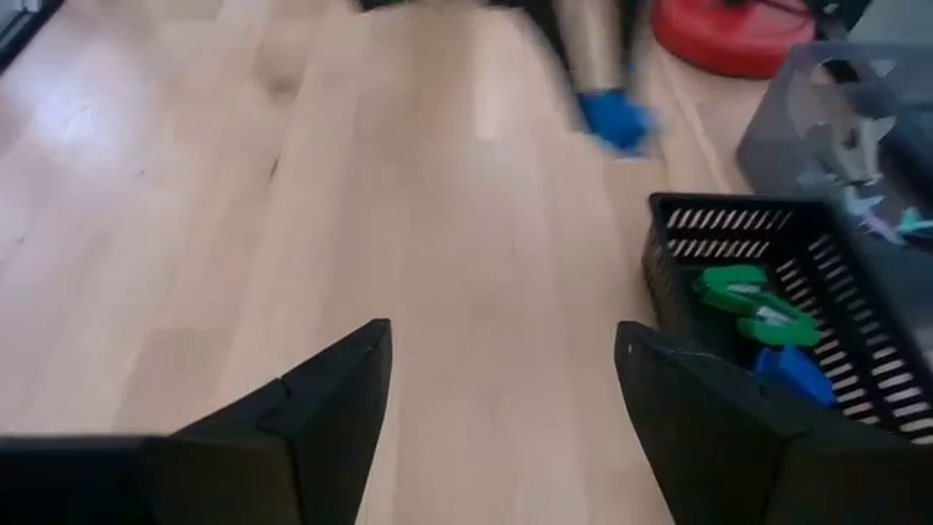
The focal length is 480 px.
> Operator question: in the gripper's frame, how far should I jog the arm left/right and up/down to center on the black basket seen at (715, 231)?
You'd move 14cm right and 3cm down.
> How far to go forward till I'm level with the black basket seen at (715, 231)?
Roughly 18cm ahead of the tips.
